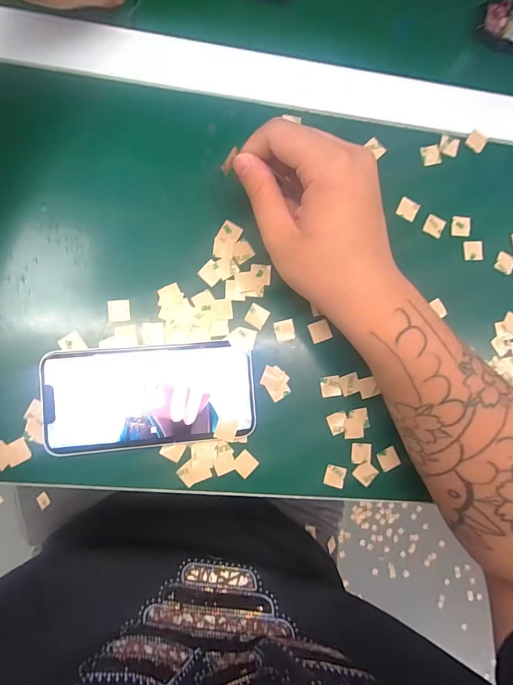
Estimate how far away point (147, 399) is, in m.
0.26
